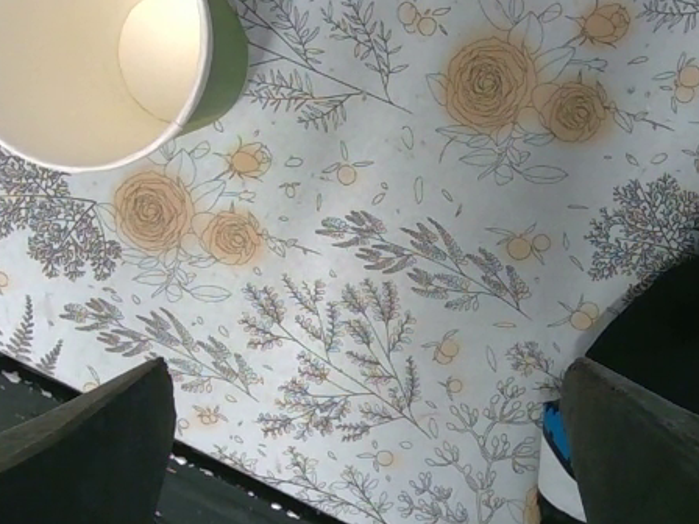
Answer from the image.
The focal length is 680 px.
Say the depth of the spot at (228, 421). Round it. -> 14 in
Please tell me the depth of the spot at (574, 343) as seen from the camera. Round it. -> 13 in
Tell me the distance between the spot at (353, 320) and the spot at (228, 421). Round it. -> 3 in
